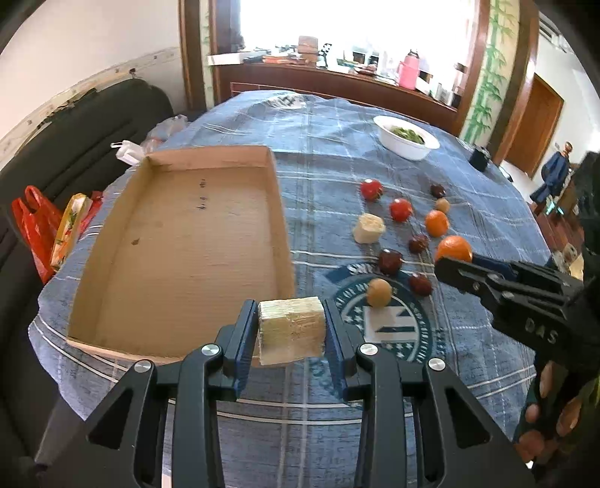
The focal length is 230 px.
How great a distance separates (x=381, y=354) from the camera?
73 mm

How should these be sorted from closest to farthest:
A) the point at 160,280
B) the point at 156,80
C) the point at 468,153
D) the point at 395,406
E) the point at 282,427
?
the point at 395,406, the point at 282,427, the point at 160,280, the point at 468,153, the point at 156,80

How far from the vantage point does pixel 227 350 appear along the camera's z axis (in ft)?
0.258

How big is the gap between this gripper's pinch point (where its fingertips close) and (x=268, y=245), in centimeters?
12.8

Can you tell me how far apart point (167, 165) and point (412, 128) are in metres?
0.524

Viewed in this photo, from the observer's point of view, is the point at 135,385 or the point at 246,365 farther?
the point at 246,365

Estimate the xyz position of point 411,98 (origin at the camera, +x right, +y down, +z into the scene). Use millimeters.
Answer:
(483, -576, 677)

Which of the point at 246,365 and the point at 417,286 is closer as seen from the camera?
the point at 246,365

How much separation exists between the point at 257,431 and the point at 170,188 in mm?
322

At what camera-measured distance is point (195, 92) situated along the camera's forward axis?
116.5 centimetres

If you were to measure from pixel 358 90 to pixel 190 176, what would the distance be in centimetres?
79.1

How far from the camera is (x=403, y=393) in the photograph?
2.46 inches

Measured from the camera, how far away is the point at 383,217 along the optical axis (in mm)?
296

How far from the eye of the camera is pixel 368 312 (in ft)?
0.685

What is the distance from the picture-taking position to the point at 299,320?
0.100 m

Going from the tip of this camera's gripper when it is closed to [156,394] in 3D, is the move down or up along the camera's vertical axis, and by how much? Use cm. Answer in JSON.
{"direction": "down", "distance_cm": 1.7}

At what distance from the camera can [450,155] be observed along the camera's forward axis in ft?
1.554

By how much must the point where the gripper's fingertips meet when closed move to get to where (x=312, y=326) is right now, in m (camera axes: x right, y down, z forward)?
(0.011, 0.002, -0.029)

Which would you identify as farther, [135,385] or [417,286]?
[417,286]

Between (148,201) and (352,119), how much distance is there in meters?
0.518

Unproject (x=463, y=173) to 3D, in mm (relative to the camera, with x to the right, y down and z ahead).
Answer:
(425, -177, 423)

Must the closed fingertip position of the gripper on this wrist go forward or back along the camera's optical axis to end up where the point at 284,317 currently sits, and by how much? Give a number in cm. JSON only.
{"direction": "back", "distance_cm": 3.1}

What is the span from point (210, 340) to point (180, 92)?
158.2 centimetres

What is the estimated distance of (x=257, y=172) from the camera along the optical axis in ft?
1.118

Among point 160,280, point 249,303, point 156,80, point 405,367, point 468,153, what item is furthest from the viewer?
point 156,80

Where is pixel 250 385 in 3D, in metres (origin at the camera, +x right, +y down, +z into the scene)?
(-0.031, 0.113, 0.161)

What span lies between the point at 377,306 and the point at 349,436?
4.85 inches
